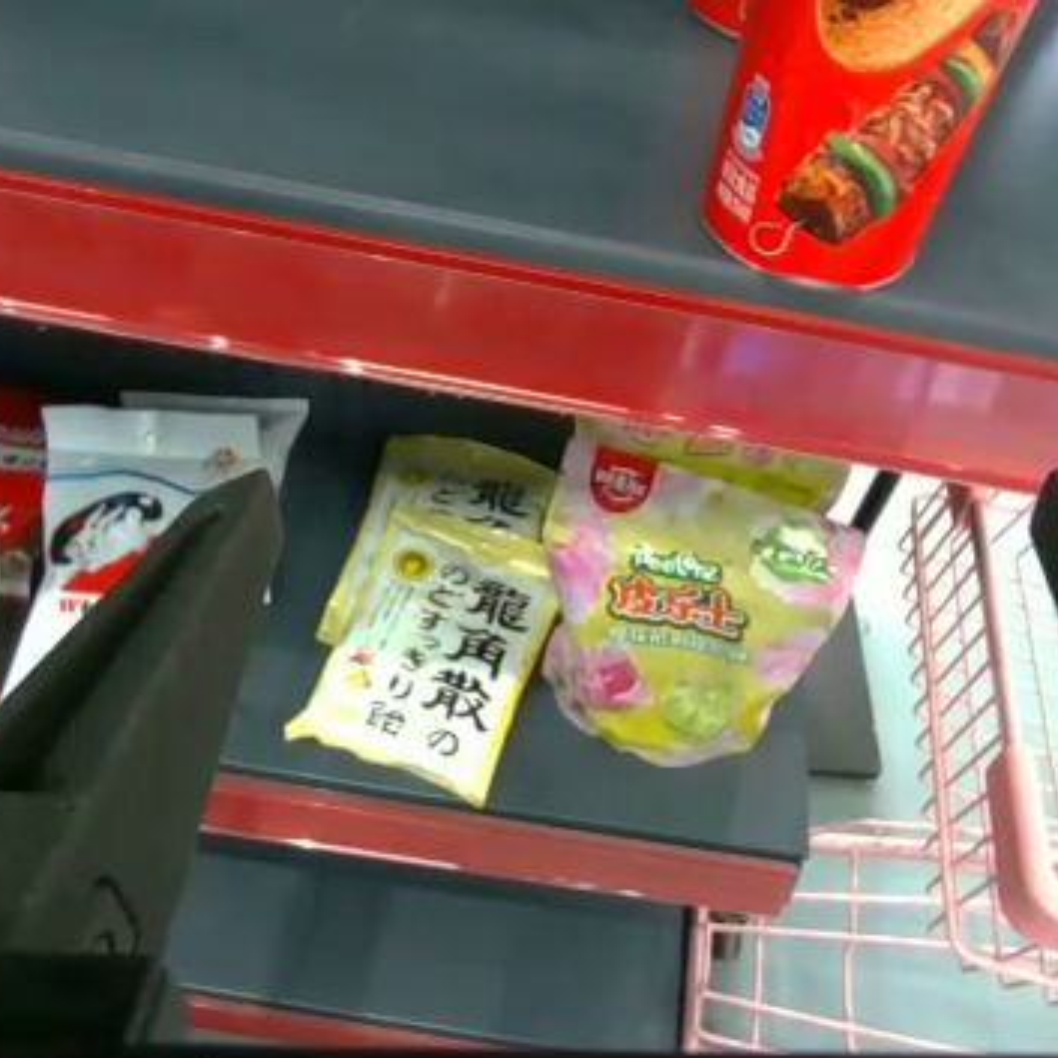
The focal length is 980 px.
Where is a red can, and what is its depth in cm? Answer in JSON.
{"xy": [864, 121], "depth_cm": 23.7}
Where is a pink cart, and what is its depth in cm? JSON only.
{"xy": [1032, 852], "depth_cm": 40.7}
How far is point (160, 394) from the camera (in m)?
0.723
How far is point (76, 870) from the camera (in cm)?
7.6
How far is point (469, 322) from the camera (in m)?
0.279
